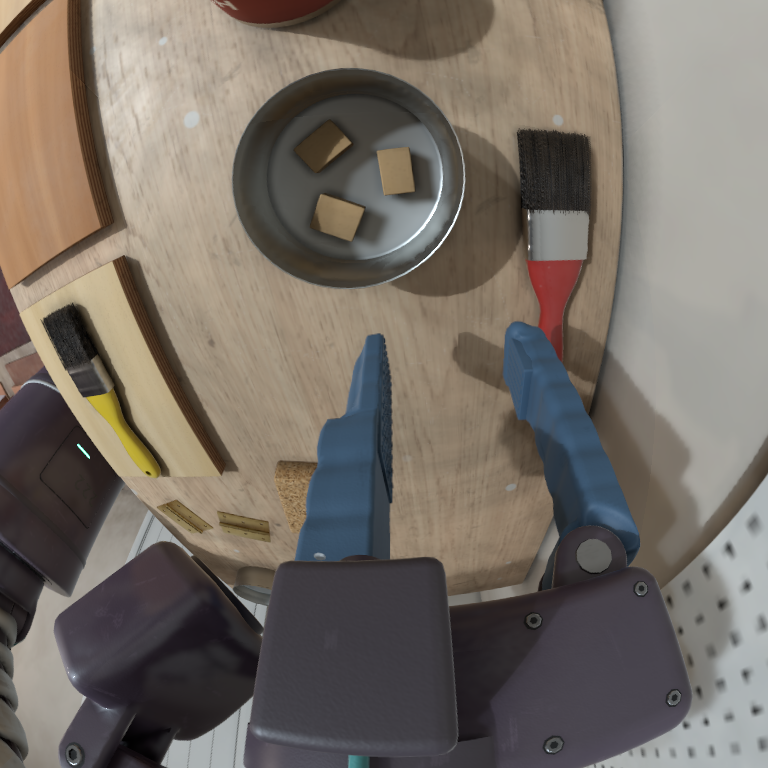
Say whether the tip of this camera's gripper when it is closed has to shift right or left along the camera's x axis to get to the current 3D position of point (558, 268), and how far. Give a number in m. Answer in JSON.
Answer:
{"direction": "right", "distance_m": 0.125}

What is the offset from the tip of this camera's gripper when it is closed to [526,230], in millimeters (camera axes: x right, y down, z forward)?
(96, -92, 7)

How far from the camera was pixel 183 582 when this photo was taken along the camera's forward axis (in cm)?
7.8

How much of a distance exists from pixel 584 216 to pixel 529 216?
4.4 centimetres

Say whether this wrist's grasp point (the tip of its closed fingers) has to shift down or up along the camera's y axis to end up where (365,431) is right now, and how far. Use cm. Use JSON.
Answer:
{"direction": "down", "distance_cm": 3.2}

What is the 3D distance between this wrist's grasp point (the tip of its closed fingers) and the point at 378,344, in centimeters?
2.3

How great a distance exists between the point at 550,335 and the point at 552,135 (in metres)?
0.154

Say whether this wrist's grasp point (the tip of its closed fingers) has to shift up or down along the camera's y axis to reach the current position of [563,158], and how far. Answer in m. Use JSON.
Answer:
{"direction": "up", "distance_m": 0.138}

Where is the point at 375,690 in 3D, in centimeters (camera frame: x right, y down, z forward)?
(-0.1, 4.4, 3.6)

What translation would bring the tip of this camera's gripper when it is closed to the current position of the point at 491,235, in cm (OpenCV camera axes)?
(7.4, -9.2, 2.1)

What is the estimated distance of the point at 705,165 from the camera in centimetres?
10.8

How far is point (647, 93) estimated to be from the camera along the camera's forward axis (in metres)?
0.125

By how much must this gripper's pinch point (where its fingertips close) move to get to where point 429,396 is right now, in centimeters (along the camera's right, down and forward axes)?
(3.8, 2.6, 10.5)

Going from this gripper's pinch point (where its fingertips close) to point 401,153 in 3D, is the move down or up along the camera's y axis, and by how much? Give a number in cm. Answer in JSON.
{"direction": "up", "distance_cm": 12.5}

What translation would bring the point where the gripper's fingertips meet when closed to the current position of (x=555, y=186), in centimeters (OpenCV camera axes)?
(11.3, -11.8, -1.6)

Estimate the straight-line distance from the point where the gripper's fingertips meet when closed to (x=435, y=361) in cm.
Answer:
9.3

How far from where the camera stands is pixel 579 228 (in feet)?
0.663

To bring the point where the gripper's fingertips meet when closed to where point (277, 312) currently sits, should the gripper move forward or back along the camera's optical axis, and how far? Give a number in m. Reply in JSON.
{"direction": "forward", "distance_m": 0.055}

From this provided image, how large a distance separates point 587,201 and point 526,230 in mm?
53

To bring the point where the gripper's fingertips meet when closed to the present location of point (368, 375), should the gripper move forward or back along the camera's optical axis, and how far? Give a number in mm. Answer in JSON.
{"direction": "back", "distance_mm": 45}
